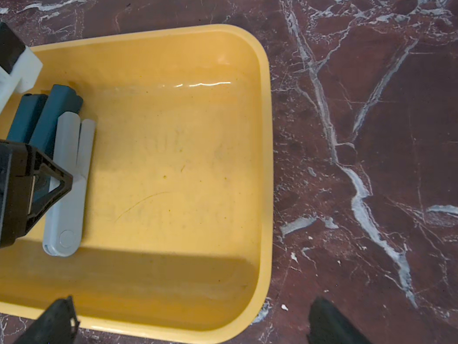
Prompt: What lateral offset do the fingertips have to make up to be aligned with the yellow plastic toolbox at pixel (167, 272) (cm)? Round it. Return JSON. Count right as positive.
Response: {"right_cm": -2}

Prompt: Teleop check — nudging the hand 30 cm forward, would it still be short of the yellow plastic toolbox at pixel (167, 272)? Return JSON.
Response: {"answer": false}

